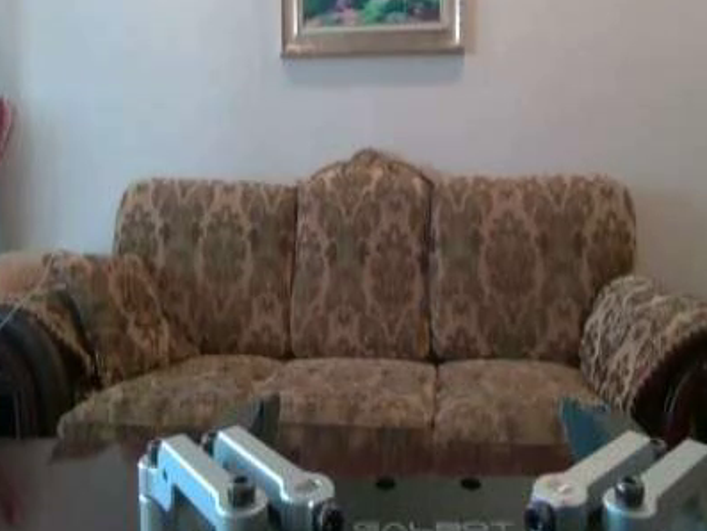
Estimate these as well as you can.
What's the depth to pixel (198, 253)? 2.264 m.
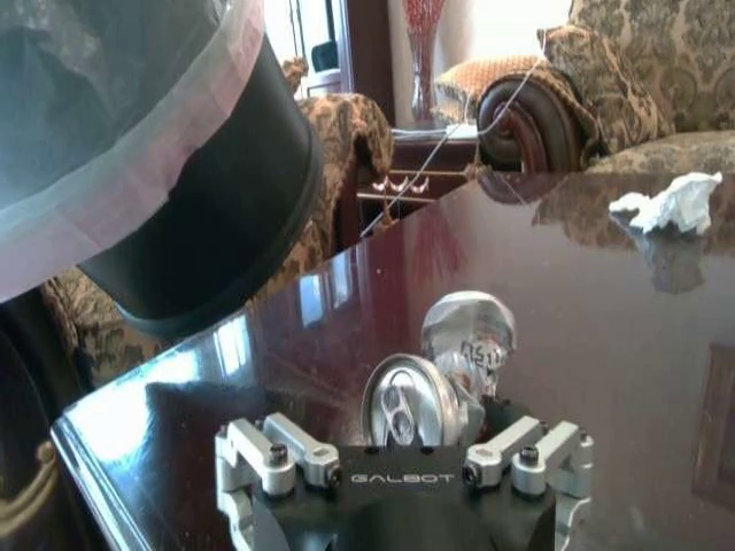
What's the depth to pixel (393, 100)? 2.490 m.
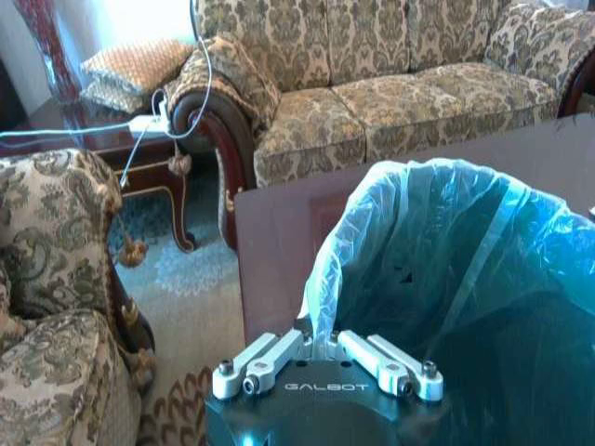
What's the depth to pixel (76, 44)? 1.756 m.
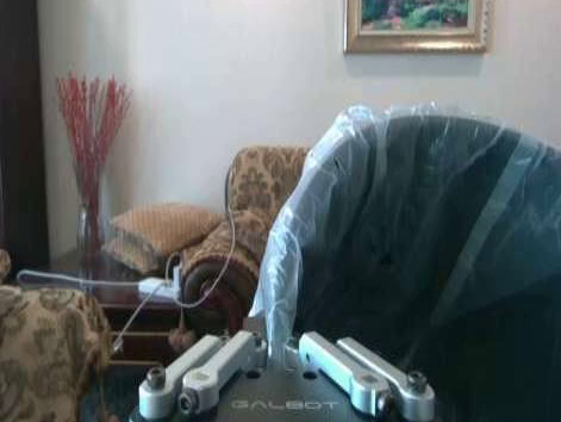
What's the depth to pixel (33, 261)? 2.050 m.
